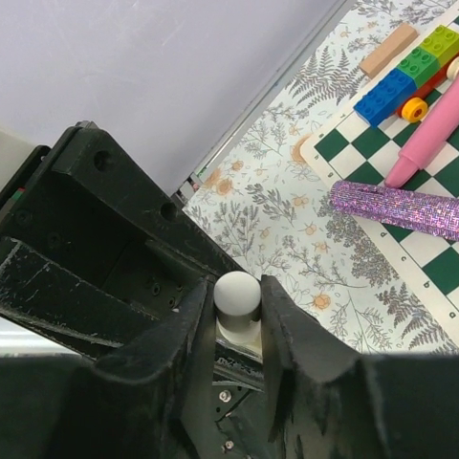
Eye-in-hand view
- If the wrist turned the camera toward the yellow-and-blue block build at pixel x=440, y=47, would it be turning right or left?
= right
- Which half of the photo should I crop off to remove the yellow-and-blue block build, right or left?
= right
